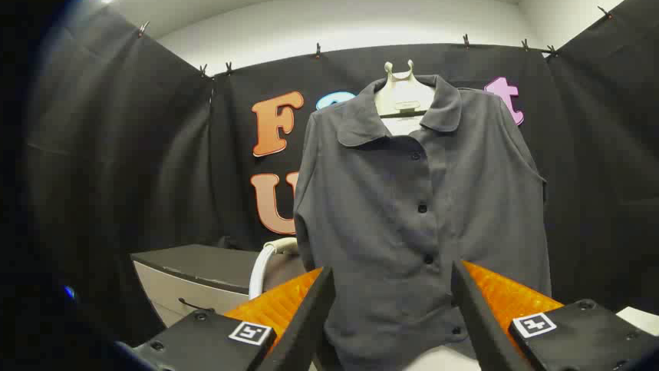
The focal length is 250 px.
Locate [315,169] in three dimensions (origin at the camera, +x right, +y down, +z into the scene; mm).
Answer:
(-24, -31, 426)

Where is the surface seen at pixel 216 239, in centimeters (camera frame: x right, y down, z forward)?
(-58.4, 31.3, 116.4)

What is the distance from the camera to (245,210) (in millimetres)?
1179

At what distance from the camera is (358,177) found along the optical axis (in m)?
0.41

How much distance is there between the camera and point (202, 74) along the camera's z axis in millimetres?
1170

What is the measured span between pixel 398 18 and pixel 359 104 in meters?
1.36

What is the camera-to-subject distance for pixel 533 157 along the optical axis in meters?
0.82

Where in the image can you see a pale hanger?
[402,91]

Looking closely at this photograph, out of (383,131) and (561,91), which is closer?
(383,131)

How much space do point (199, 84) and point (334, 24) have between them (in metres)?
0.93

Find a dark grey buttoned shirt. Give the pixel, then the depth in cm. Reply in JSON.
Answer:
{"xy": [422, 217], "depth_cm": 36.1}

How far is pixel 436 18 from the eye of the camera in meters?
1.19

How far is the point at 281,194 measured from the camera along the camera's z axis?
1.10 m

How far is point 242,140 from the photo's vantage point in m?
1.18

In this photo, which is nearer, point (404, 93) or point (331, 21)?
point (404, 93)

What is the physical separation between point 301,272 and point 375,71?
1.02 m

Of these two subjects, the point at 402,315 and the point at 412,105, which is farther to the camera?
the point at 412,105

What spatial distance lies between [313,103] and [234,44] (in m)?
0.98

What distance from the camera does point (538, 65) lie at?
0.82 metres
